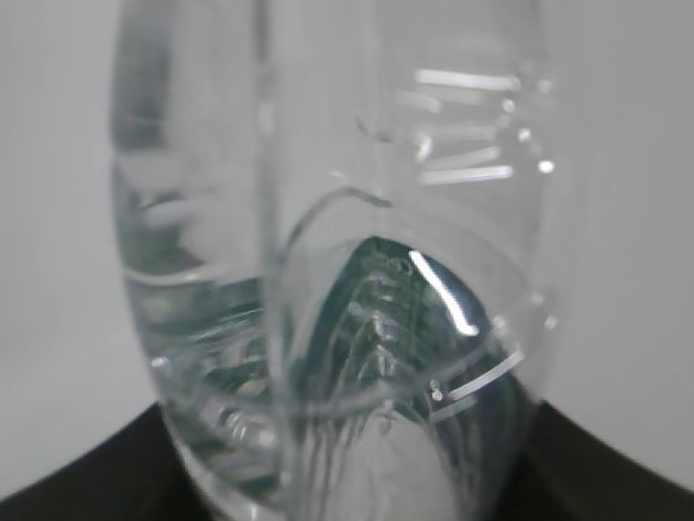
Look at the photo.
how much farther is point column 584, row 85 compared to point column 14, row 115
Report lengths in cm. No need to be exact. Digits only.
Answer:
7
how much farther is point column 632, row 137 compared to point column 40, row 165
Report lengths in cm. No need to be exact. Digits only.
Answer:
5
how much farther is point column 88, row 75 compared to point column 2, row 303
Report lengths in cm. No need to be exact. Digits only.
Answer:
4
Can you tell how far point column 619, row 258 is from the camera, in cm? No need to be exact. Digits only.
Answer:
31
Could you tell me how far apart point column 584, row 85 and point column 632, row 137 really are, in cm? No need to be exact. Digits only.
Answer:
4
